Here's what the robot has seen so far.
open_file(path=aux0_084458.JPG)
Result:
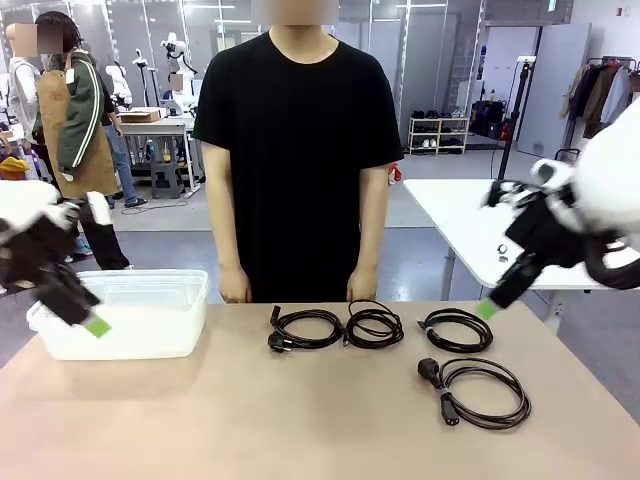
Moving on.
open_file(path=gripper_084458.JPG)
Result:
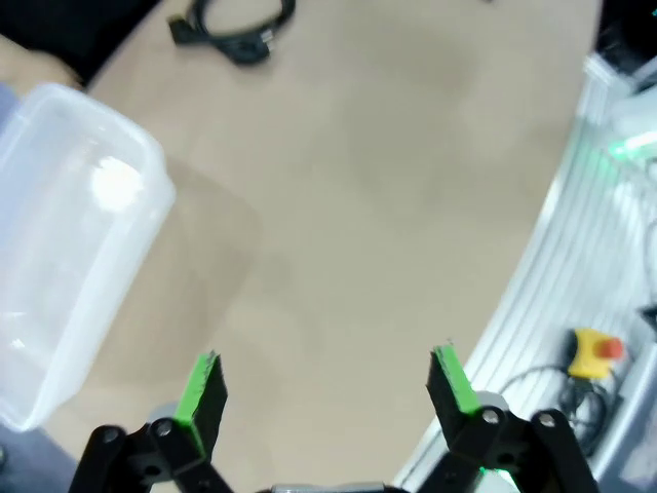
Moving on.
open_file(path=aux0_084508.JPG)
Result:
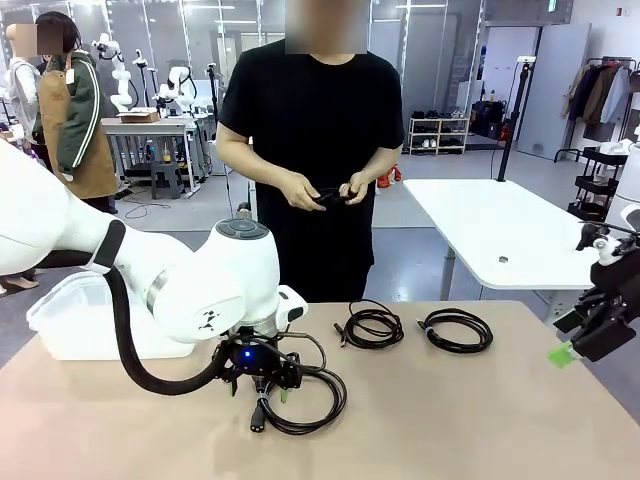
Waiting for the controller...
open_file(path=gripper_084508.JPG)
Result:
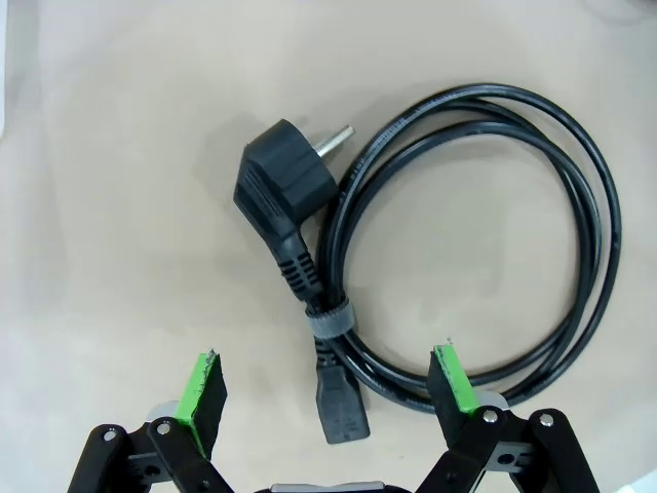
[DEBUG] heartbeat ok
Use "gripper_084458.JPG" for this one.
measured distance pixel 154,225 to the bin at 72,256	4.8 inches
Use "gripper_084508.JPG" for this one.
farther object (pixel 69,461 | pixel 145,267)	pixel 69,461
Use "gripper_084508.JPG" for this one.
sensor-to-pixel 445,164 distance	6.2 inches
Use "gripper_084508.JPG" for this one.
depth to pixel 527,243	6.5 inches
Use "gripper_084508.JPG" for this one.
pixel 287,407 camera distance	7.4 inches
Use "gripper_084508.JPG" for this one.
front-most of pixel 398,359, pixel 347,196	pixel 347,196
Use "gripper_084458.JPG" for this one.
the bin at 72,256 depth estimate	14.5 inches
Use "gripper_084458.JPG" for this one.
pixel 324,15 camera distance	16.8 inches
